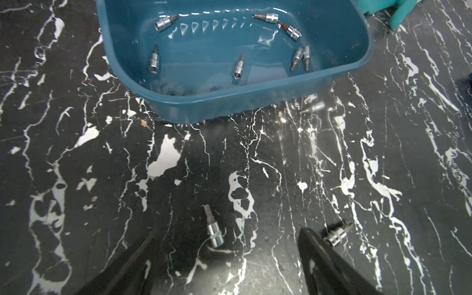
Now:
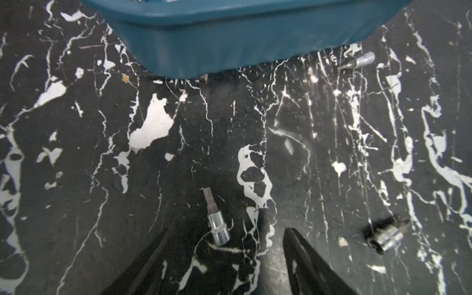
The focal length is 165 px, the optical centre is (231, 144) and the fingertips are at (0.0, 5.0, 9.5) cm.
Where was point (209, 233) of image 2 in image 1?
[208, 239]
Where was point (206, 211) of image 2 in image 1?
[205, 222]
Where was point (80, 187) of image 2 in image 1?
[110, 207]
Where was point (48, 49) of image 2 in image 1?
[85, 102]
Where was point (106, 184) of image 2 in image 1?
[130, 205]
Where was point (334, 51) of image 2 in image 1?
[297, 100]
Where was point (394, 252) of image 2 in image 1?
[343, 248]
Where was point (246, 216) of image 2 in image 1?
[236, 225]
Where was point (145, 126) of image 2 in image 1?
[159, 159]
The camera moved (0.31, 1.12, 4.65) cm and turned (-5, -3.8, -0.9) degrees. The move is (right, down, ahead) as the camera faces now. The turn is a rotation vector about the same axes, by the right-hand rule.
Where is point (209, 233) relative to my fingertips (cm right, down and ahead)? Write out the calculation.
Same point in image 1: (208, 239)
Lens distortion: small, but non-square pixels can throw off triangulation
Depth ≈ 11.2 cm
Right of the camera ≈ -1.5 cm
Down from the camera ≈ 5.7 cm
Offset = (right, down, depth) − fingertips = (-1.5, 5.7, 11.2) − (0.0, 5.0, 9.5) = (-1.5, 0.7, 1.7) cm
Between the fingers? maybe
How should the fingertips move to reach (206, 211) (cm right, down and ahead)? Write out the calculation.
Same point in image 1: (205, 222)
Lens distortion: small
Without the rotation = (205, 222) rotated by (5, 3.8, 0.9) degrees = (216, 204)
Shift in x = 216 − 206 = 10 px
Pixels from centre = 216 − 231 = -15 px
Depth = (focal length × move right − pixels from centre × move ahead) ÷ shift = (165 × 0.31 − (-15) × 4.65) ÷ 10 = (51.15 − (-69.75)) ÷ 10 = 120.9 ÷ 10 = 12.1 cm
Right of the camera ≈ -1.8 cm
Down from the camera ≈ 4.6 cm
Offset = (right, down, depth) − fingertips = (-1.8, 4.6, 12.1) − (0.0, 5.0, 9.5) = (-1.8, -0.4, 2.6) cm
Between the fingers? no
